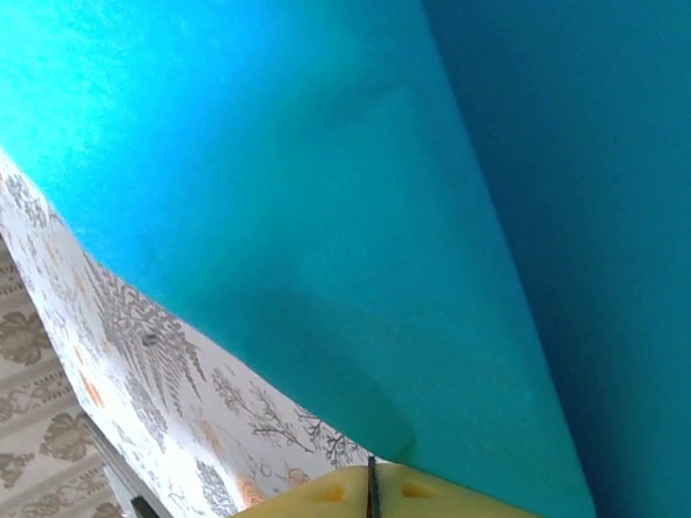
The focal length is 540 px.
distance camera the point at 47,400
Give it in cm. 66
Does the point at 269,300 fall at a range of less than 20cm from the camera? Answer yes or no. yes
How far into the scene is the point at 486,79, counting from the camera? Give it in cm. 6
How far away from the viewer does the point at 188,484 sit? Give it in cm. 30
